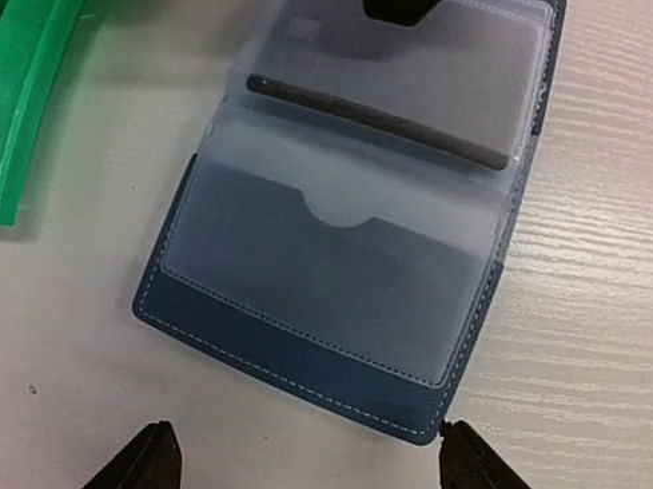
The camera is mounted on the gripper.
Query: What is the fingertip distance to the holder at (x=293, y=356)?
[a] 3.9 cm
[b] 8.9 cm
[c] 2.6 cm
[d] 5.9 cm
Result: [a]
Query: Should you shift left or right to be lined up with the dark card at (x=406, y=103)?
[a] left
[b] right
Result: [b]
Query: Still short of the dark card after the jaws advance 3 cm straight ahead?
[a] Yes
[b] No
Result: [a]
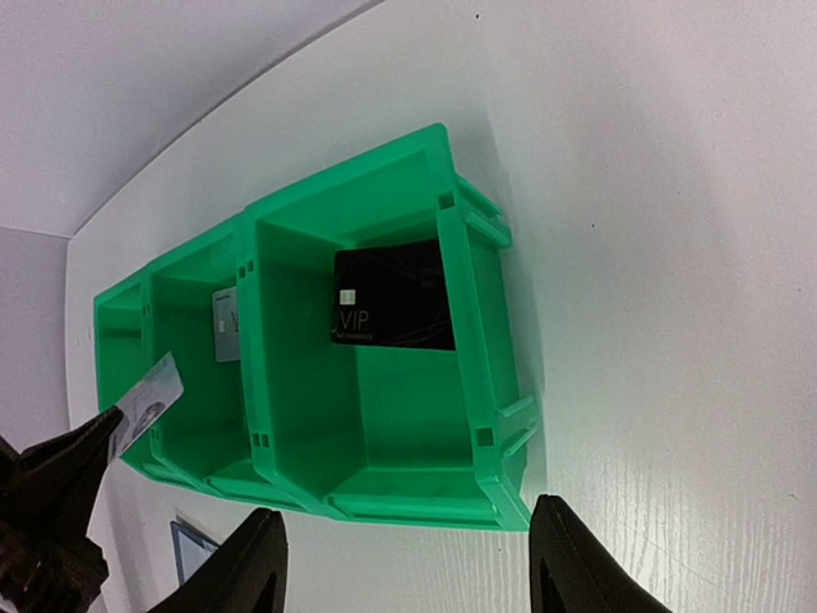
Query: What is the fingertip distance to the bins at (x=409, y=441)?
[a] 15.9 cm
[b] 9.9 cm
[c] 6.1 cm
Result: [a]
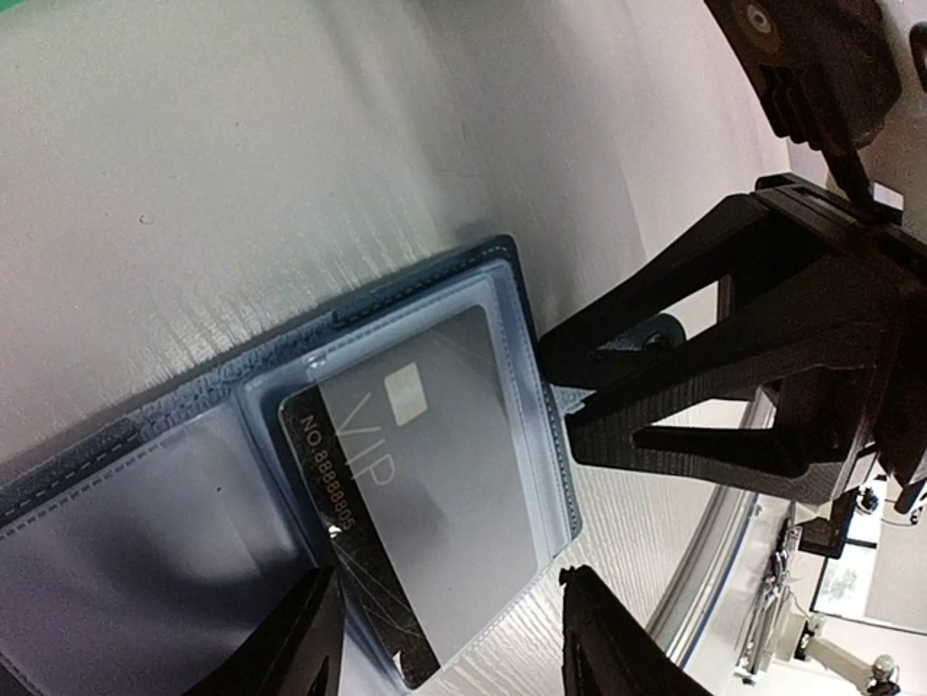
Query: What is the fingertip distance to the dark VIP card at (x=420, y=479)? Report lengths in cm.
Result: 2.7 cm
